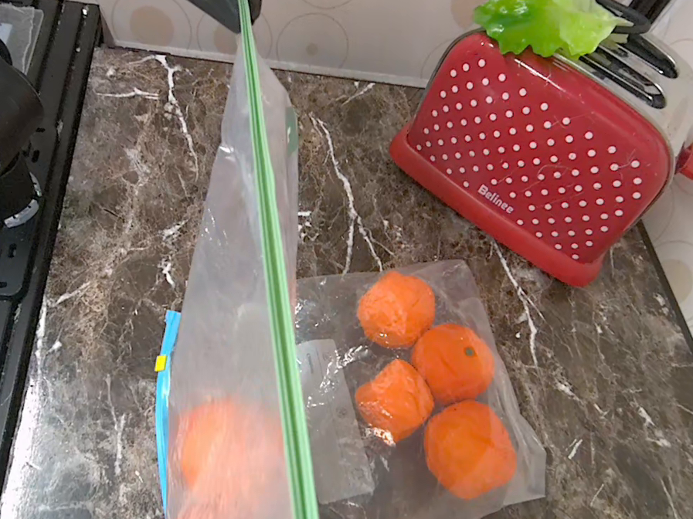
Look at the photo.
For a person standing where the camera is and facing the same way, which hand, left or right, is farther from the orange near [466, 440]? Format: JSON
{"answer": "left"}

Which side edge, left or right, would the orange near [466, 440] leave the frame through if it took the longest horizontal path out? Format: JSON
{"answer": "left"}

